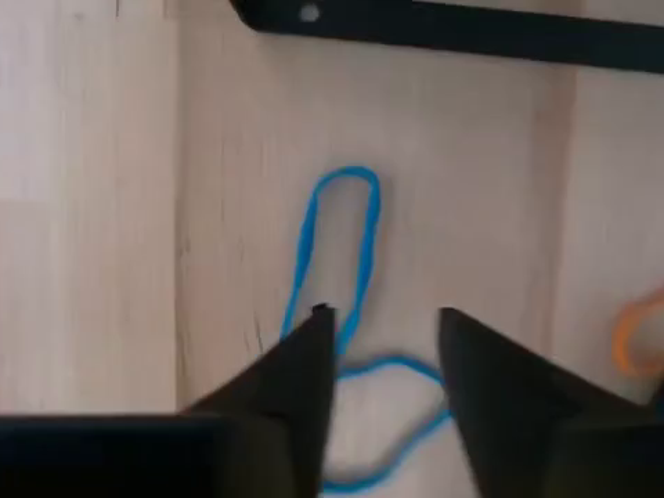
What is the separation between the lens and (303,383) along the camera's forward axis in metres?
0.07

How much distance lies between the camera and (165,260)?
166 mm

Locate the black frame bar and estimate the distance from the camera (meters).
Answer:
(527,33), 0.150 meters

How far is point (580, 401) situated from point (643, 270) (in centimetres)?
12.3

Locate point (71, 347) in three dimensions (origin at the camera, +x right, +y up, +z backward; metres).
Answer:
(-0.099, -0.037, -0.172)

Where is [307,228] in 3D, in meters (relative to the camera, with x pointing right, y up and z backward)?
(-0.009, 0.007, -0.162)

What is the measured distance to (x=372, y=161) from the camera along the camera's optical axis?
0.518ft

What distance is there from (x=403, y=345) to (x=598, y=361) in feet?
0.24

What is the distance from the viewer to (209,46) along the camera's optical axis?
15.8 centimetres

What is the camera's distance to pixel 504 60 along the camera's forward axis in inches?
5.96

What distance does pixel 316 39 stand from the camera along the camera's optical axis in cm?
15.5

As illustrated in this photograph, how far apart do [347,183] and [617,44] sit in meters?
0.10

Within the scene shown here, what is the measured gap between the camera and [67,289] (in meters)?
0.17

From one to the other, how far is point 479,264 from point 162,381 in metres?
0.13

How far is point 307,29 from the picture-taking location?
0.508 ft
